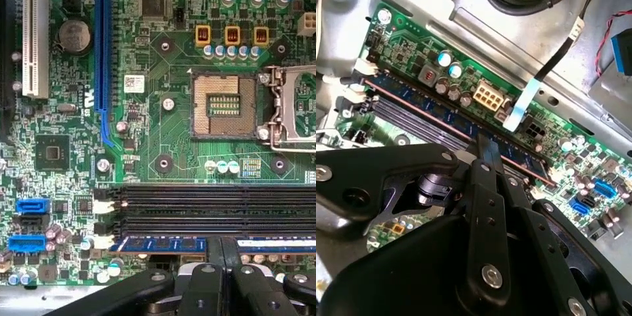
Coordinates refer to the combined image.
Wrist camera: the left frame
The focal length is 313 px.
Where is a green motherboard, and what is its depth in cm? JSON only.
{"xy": [159, 138], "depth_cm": 20.3}
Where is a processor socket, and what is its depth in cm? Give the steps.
Location: (222, 104)
Endpoints: (223, 75), (223, 137)
Apparent size = 137 - 75 = 62 px
True size: about 4.0 cm
Depth = focal length * true size / apparent size = 313 * 4.0 / 62 = 20.2 cm
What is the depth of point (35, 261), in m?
0.202
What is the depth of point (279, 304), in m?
0.089
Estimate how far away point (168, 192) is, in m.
0.198
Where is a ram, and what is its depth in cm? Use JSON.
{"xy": [164, 244], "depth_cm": 18.8}
